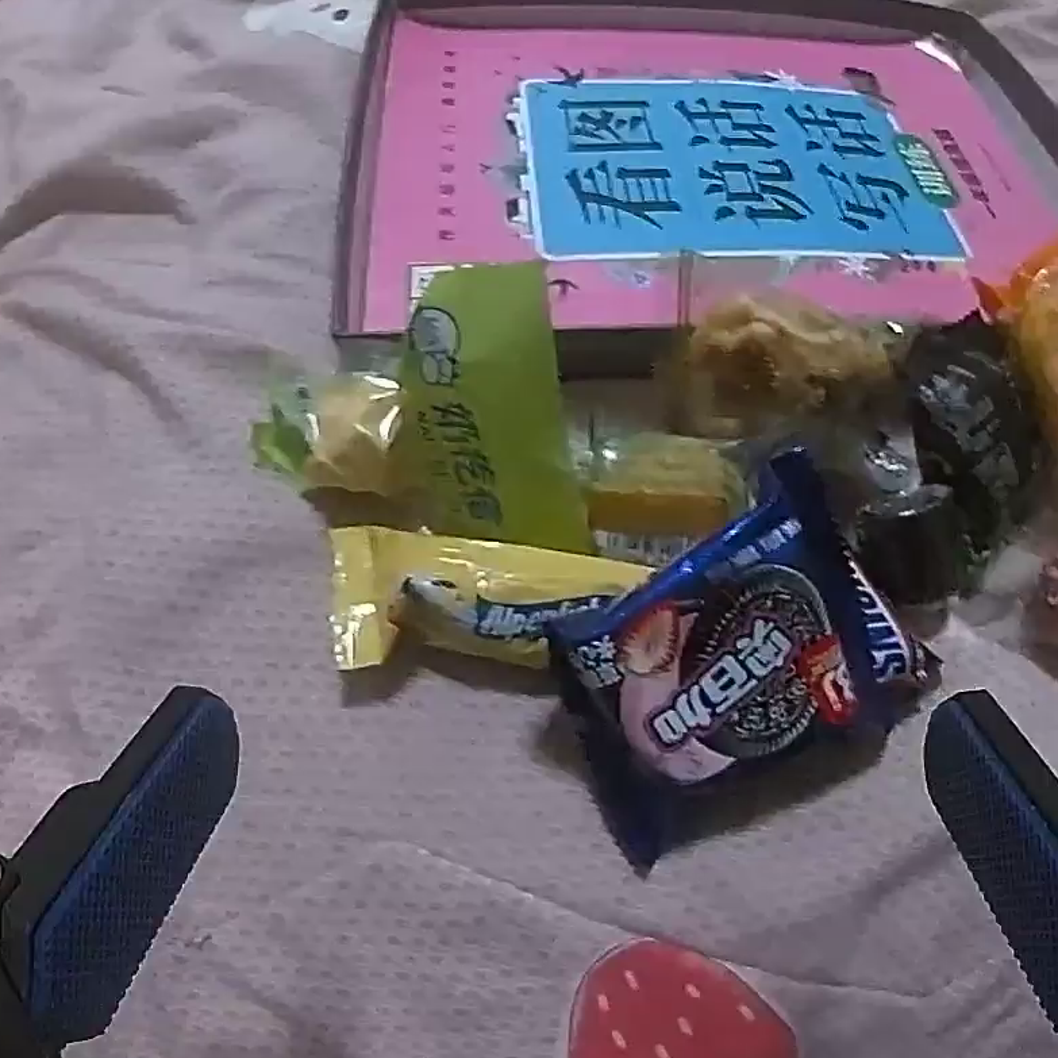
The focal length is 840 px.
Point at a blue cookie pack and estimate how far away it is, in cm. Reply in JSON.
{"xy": [760, 651], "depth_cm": 16.7}
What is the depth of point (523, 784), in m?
0.180
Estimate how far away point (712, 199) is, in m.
0.294
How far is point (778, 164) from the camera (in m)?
0.309
